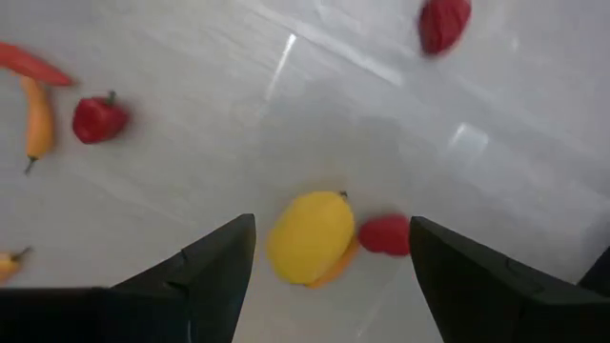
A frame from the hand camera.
**Depth estimate for the surface at (x=48, y=77), please. [millimeters]**
214 mm

**How far is it from the surface at (x=397, y=174) over to the surface at (x=394, y=267)? [millimeters]**
75 mm

**How far back from the lens is the surface at (x=397, y=174)? [millimeters]**
227 mm

**Need depth of the surface at (x=400, y=73) from the camera. [millimeters]**
211 mm

**Distance, the surface at (x=48, y=77) to the surface at (x=312, y=158)? [millimeters]**
193 mm

**Pick the nearer of the surface at (x=357, y=32) and the surface at (x=394, y=267).**
the surface at (x=357, y=32)

